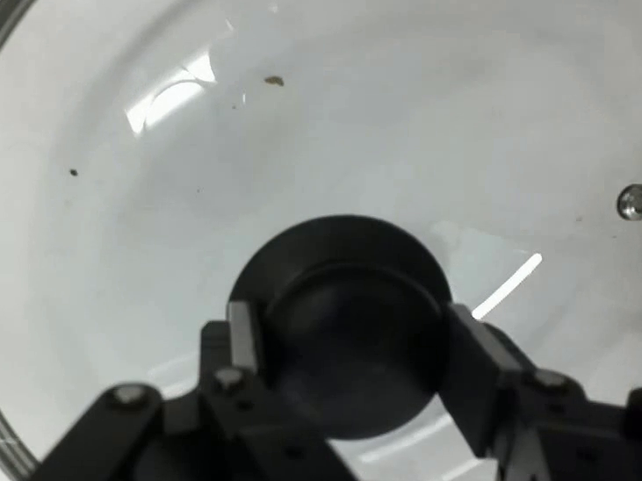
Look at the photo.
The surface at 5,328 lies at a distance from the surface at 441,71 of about 7.8 inches.
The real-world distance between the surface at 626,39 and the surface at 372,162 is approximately 3.5 inches.
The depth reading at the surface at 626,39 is 9.2 inches.
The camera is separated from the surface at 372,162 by 9.5 inches.
